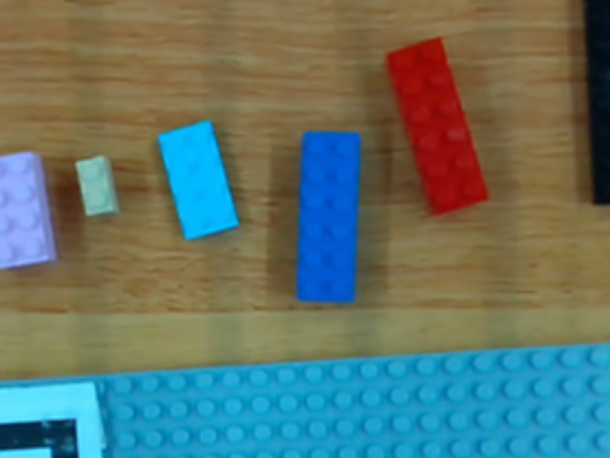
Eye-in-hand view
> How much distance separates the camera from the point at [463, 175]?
0.281 metres.
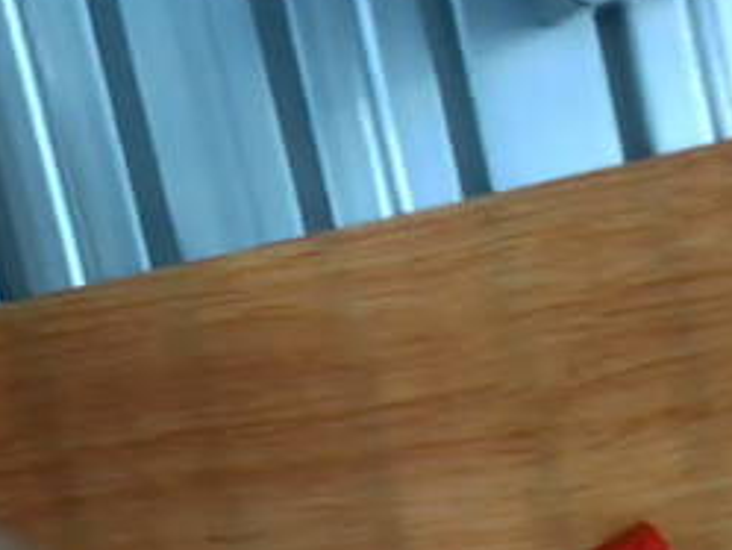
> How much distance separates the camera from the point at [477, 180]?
0.338 metres.
